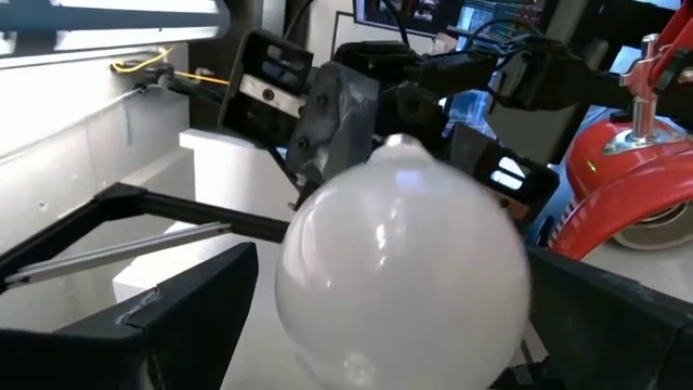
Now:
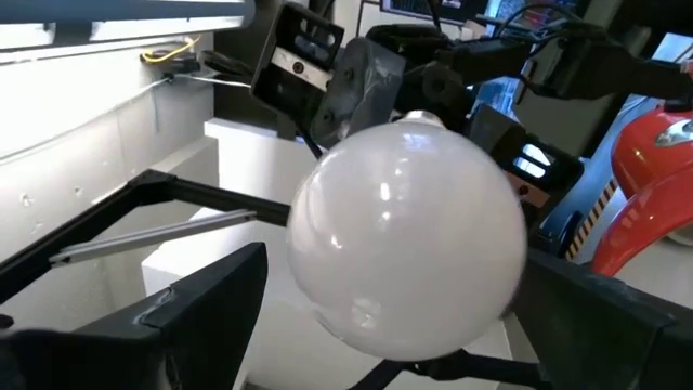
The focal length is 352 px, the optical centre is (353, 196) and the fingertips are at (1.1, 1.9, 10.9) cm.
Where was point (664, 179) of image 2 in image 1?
[610, 184]
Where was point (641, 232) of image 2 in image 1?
[591, 232]
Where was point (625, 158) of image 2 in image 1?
[577, 166]
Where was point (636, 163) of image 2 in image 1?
[586, 170]
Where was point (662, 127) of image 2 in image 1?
[608, 137]
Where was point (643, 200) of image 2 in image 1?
[593, 203]
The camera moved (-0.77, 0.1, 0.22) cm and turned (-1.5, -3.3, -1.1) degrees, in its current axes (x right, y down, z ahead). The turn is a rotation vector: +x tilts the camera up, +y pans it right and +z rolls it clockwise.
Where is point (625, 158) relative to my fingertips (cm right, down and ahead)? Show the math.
Match in image 1: (577, 166)
Lens distortion: small
With the camera's turn undone = (577, 166) rotated by (1.5, 3.3, 1.1) degrees = (608, 160)
Disparity in x = 608 - 625 = -17 px
Pixels from centre = 608 - 353 = 255 px
Depth = (focal length * move right - pixels from centre * move ahead) / disparity = (352 * (-0.77) - 255 * 0.22) / (-17) = (-271.04 - 56.1) / (-17) = -327.14 / (-17) = 19.2 cm
Right of the camera ~ 15.1 cm
Down from the camera ~ -2.1 cm
Offset = (right, down, depth) - fingertips = (15.1, -2.1, 19.2) - (1.1, 1.9, 10.9) = (14.0, -4.0, 8.3) cm
Between the fingers? no
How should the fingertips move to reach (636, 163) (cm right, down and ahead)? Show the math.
Match in image 1: (586, 170)
Lens distortion: small
With the camera's turn undone = (586, 170) rotated by (1.5, 3.3, 1.1) degrees = (617, 164)
Disparity in x = 617 - 636 = -19 px
Pixels from centre = 617 - 353 = 264 px
Depth = (focal length * move right - pixels from centre * move ahead) / disparity = (352 * (-0.77) - 264 * 0.22) / (-19) = (-271.04 - 58.08) / (-19) = -329.12 / (-19) = 17.3 cm
Right of the camera ~ 14.1 cm
Down from the camera ~ -1.7 cm
Offset = (right, down, depth) - fingertips = (14.1, -1.7, 17.3) - (1.1, 1.9, 10.9) = (13.0, -3.6, 6.4) cm
Between the fingers? no
